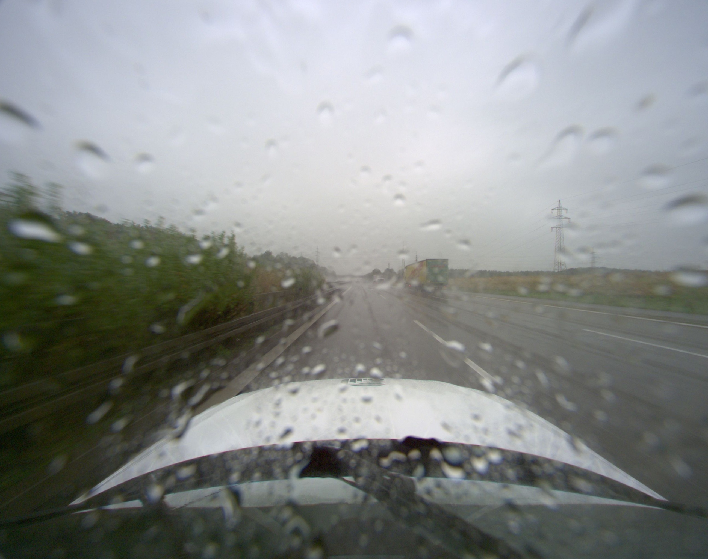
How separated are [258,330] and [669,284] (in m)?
22.9

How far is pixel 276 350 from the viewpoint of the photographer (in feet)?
18.9

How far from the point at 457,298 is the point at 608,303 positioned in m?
14.2

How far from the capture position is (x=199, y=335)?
4.04 m

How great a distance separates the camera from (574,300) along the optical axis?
58.0 ft

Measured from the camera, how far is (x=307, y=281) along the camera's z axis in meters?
12.1

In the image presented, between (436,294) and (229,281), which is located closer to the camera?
(229,281)

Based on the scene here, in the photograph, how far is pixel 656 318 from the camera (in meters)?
9.66

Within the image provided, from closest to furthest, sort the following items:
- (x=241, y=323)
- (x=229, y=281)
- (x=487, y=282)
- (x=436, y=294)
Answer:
(x=229, y=281)
(x=241, y=323)
(x=436, y=294)
(x=487, y=282)

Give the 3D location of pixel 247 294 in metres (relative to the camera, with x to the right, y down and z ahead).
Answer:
(-2.30, 0.34, 5.46)

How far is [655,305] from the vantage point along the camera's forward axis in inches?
531

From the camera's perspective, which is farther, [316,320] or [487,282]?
[487,282]

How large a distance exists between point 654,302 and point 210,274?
2193 centimetres

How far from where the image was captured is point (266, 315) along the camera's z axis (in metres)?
7.29

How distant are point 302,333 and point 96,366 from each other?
17.3 ft

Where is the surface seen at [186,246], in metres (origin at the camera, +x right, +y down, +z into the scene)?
(-2.62, -0.47, 4.02)

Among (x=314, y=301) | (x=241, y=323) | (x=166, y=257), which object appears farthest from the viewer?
(x=314, y=301)

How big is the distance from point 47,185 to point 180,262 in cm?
142

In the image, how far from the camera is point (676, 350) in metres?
5.34

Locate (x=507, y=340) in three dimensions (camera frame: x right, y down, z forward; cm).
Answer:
(354, 147, 631)

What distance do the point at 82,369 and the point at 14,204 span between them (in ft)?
4.72

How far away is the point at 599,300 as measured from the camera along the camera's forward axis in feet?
53.1
